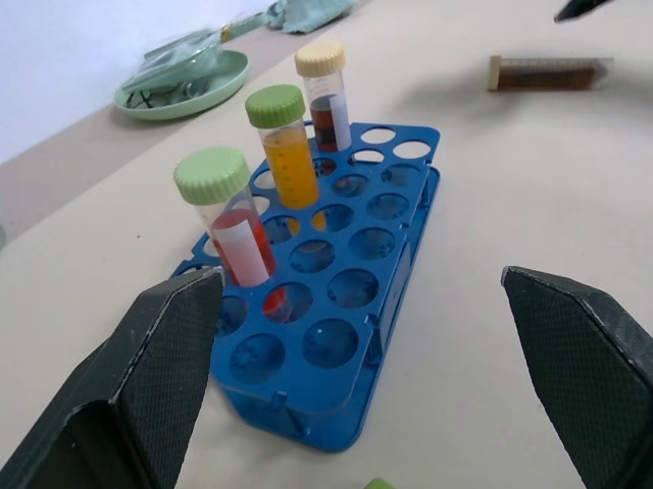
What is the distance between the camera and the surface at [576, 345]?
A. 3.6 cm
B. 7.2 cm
B.
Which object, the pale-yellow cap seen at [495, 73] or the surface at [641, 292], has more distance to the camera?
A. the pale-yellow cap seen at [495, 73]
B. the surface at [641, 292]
A.
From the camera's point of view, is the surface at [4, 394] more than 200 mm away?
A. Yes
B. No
A.
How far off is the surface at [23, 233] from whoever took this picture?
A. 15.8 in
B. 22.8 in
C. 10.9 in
A.
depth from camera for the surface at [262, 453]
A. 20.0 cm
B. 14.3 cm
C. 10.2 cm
A.
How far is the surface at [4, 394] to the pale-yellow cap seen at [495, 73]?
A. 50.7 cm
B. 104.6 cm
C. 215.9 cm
A.
